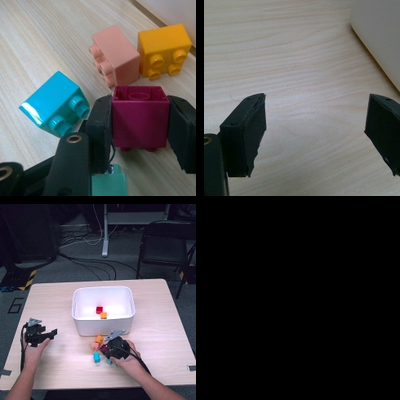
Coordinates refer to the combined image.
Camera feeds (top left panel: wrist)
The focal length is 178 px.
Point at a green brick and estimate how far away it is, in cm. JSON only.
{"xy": [109, 184], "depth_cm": 7.4}
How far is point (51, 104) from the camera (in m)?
0.101
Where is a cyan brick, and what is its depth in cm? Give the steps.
Location: (54, 101)
Opposite edges: (38, 126), (78, 86)
Span in the image = √((78 − 38)² + (126 − 86)²) = 57 px
True span ≈ 3.1 cm
Depth = focal length × true span ÷ span in the image = 178 × 3.1 ÷ 57 = 9.7 cm
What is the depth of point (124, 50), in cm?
11.3
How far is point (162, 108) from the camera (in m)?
0.090
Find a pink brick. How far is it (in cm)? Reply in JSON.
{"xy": [114, 55], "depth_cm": 11.2}
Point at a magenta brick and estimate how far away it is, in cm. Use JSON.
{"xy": [139, 117], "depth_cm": 9.1}
